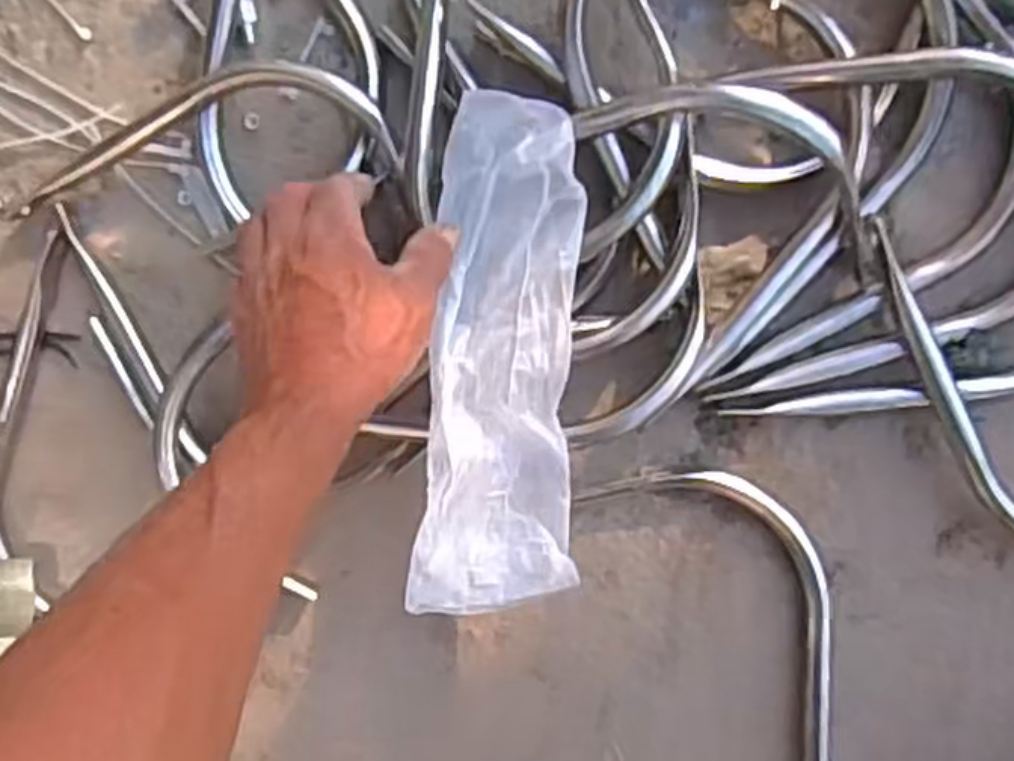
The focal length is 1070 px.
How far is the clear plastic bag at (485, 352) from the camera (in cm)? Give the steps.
Edges: (501, 91), (491, 612)
True size: about 26.3 cm
Size in the image = sqrt((501 - 491)^2 + (612 - 91)^2) = 521 px
Distance = focal length * true size / size in the image = 1070 * 26.3 / 521 = 54.0 cm
